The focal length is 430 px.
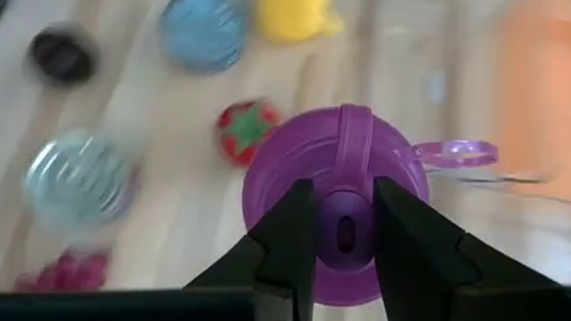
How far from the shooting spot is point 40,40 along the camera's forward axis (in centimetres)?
40.1

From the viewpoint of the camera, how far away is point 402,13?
0.487 meters

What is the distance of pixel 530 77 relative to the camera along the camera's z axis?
475mm

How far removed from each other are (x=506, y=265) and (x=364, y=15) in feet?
1.515

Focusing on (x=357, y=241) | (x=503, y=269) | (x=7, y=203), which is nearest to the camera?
(x=503, y=269)

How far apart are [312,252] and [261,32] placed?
42.2 cm

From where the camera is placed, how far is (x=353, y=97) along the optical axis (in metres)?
0.457

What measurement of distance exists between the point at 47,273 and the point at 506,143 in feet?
1.492

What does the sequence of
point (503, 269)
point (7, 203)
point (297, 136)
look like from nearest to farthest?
point (503, 269) < point (297, 136) < point (7, 203)

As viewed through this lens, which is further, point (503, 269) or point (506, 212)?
point (506, 212)

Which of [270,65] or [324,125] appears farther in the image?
[270,65]

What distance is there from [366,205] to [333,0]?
433 millimetres

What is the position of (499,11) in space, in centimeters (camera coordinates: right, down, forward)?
(25.9, -18.0, 49.6)

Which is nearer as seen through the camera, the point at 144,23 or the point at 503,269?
the point at 503,269

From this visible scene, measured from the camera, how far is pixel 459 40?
48.2cm

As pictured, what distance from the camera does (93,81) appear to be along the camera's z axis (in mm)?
445

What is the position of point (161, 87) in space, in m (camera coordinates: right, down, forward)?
(-0.126, -0.076, 0.448)

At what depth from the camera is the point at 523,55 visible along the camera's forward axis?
48.2cm

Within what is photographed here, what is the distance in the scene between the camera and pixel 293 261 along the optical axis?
66mm

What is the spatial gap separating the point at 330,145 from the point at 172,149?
0.342 meters

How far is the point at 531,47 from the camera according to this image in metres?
0.485

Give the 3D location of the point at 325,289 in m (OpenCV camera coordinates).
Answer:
(0.010, 0.032, 0.111)

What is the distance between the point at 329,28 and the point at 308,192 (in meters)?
0.411
